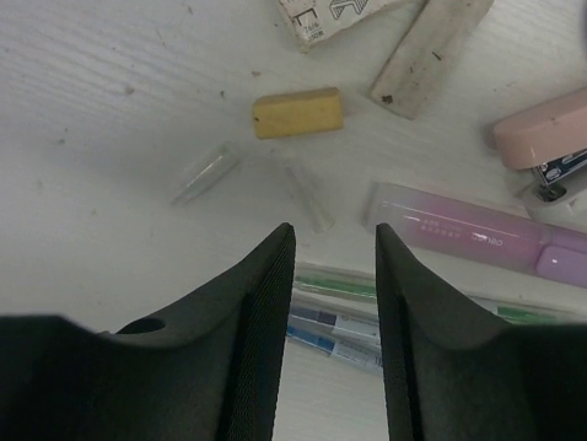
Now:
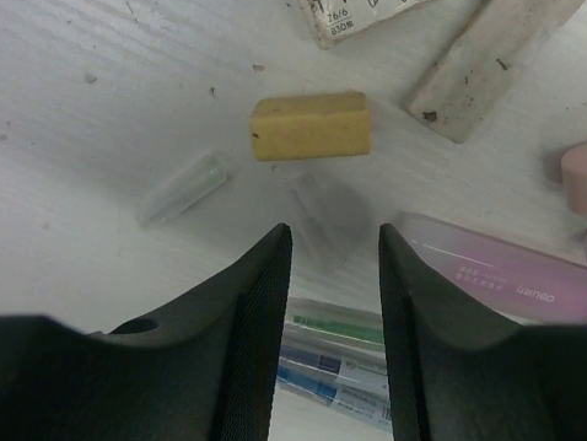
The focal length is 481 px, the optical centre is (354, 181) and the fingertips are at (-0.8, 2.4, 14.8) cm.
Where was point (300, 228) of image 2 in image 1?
[295, 198]
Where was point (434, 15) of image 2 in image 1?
[383, 24]
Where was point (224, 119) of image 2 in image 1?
[232, 115]
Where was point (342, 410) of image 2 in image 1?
[339, 360]
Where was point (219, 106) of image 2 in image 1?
[228, 105]
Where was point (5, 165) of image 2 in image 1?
[62, 164]
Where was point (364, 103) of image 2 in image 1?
[337, 94]
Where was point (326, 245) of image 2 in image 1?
[317, 210]
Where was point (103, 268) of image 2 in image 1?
[140, 245]
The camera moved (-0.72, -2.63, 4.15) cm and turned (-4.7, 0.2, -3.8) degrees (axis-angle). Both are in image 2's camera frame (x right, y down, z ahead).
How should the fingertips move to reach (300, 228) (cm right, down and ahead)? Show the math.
Match in image 1: (295, 198)
Lens distortion: small
With the camera's turn undone = (295, 198) rotated by (4.7, -0.2, 3.8) degrees = (294, 155)
Shift in y = 155 − 228 = -73 px
Pixels from centre = 155 − 181 = -26 px
Depth = (focal length × move down − pixels from centre × move ahead) / shift = (481 × (-2.63) − (-26) × 4.15) / (-73) = (-1265.03 − (-107.9)) / (-73) = -1157.13 / (-73) = 15.9 cm
Right of the camera = (x − centre x) × depth / focal length = (300 − 354) × 15.9 / 481 = -1.8 cm
Down from the camera = (y − centre y) × depth / focal length = (228 − 181) × 15.9 / 481 = 1.6 cm
From the fingertips = (right, down, depth) − fingertips = (-1.8, 1.6, 15.9) − (-0.8, 2.4, 14.8) = (-1.0, -0.8, 1.1) cm
Between the fingers? maybe
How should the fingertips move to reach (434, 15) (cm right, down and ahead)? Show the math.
Match in image 1: (383, 24)
Lens distortion: small
With the camera's turn undone = (383, 24) rotated by (4.7, -0.2, 3.8) degrees = (394, -19)
Shift in x = 394 − 434 = -40 px
Pixels from centre = 394 − 354 = 40 px
Depth = (focal length × move right − pixels from centre × move ahead) / shift = (481 × (-0.72) − 40 × 4.15) / (-40) = (-346.32 − 166) / (-40) = -512.32 / (-40) = 12.8 cm
Right of the camera = (x − centre x) × depth / focal length = (434 − 354) × 12.8 / 481 = 2.1 cm
Down from the camera = (y − centre y) × depth / focal length = (15 − 181) × 12.8 / 481 = -4.4 cm
From the fingertips = (right, down, depth) − fingertips = (2.1, -4.4, 12.8) − (-0.8, 2.4, 14.8) = (2.9, -6.8, -2.0) cm
Between the fingers? no
